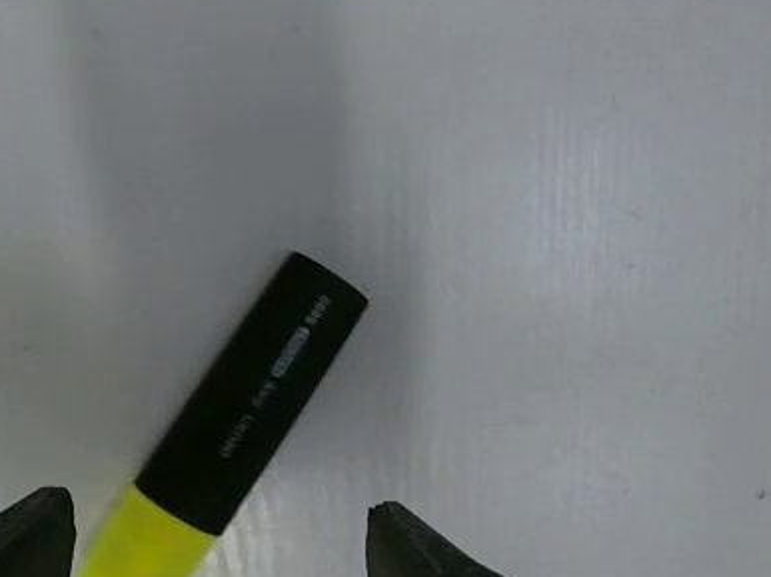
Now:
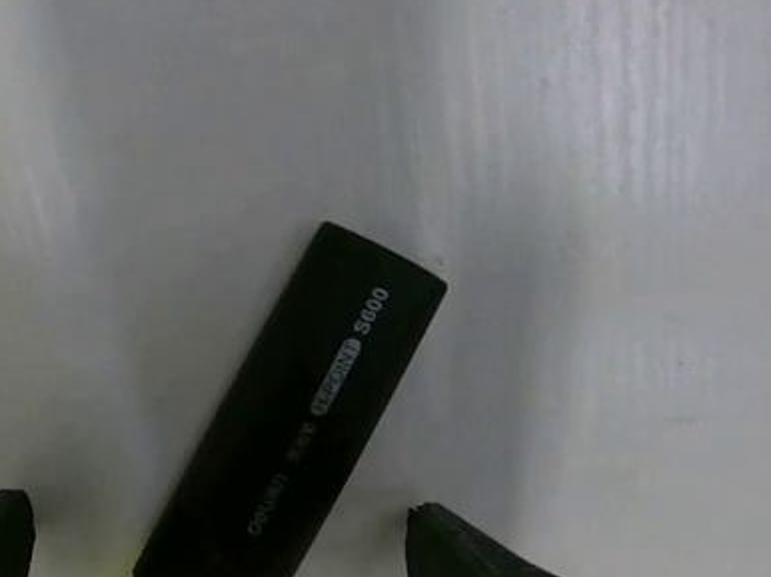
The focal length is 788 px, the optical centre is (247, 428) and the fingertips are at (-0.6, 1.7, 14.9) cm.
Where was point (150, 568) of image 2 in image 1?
[151, 477]
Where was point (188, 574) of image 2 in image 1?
[176, 484]
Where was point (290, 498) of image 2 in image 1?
[253, 433]
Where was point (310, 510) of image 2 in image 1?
[265, 444]
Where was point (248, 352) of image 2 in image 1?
[234, 333]
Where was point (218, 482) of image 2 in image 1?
[205, 417]
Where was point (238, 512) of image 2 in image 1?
[217, 440]
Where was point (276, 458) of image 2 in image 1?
[245, 403]
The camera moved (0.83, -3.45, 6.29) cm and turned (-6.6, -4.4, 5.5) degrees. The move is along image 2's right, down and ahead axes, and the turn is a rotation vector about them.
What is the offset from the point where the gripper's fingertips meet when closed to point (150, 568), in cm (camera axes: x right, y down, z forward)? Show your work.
Same point in image 1: (151, 477)
Lens distortion: small
With the camera's turn undone = (151, 477) rotated by (6.6, 4.4, -5.5) degrees = (213, 392)
Parallax in y = 392 - 568 = -176 px
Pixels from centre = 392 - 428 = -36 px
Depth = (focal length × move down - pixels from centre × move ahead) / parallax = (788 × (-3.45) - (-36) × 6.29) / (-176) = (-2718.6 - (-226.44)) / (-176) = -2492.16 / (-176) = 14.2 cm
Right of the camera = (x - centre x) × depth / focal length = (150 - 247) × 14.2 / 788 = -1.7 cm
Down from the camera = (y - centre y) × depth / focal length = (568 - 428) × 14.2 / 788 = 2.5 cm
Offset = (right, down, depth) - fingertips = (-1.7, 2.5, 14.2) - (-0.6, 1.7, 14.9) = (-1.1, 0.8, -0.7) cm
Would closing now pinch that exact spot? yes
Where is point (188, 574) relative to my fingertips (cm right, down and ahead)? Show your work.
Same point in image 1: (176, 484)
Lens distortion: small
With the camera's turn undone = (176, 484) rotated by (6.6, 4.4, -5.5) degrees = (238, 397)
Parallax in y = 397 - 574 = -177 px
Pixels from centre = 397 - 428 = -31 px
Depth = (focal length × move down - pixels from centre × move ahead) / parallax = (788 × (-3.45) - (-31) × 6.29) / (-177) = (-2718.6 - (-194.99)) / (-177) = -2523.61 / (-177) = 14.3 cm
Right of the camera = (x - centre x) × depth / focal length = (188 - 247) × 14.3 / 788 = -1.1 cm
Down from the camera = (y - centre y) × depth / focal length = (574 - 428) × 14.3 / 788 = 2.6 cm
Offset = (right, down, depth) - fingertips = (-1.1, 2.6, 14.3) - (-0.6, 1.7, 14.9) = (-0.5, 0.9, -0.6) cm
Would closing now pinch that exact spot? yes
